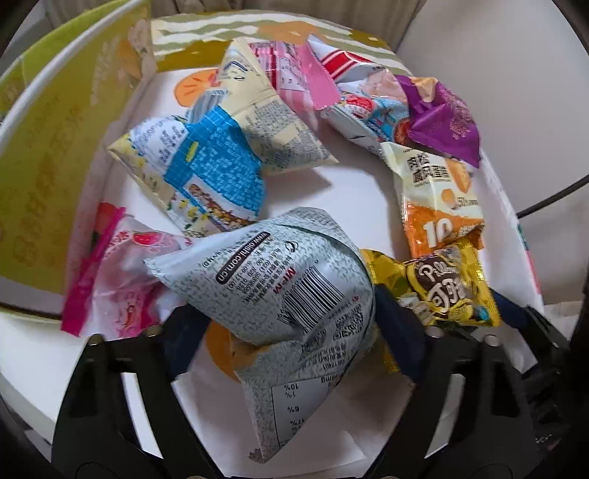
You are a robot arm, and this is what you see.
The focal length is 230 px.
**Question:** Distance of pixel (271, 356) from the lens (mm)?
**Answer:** Pixel (271, 356) sits 76 mm from the camera.

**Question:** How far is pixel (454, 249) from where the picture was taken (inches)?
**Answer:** The camera is separated from pixel (454, 249) by 5 in.

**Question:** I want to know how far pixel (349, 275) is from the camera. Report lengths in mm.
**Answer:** In this image, the depth of pixel (349, 275) is roughly 90 mm.

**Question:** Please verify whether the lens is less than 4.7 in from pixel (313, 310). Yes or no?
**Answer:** yes

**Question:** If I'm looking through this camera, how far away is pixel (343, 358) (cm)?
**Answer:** From the lens, pixel (343, 358) is about 8 cm away.

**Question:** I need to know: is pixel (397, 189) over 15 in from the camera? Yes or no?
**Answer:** no

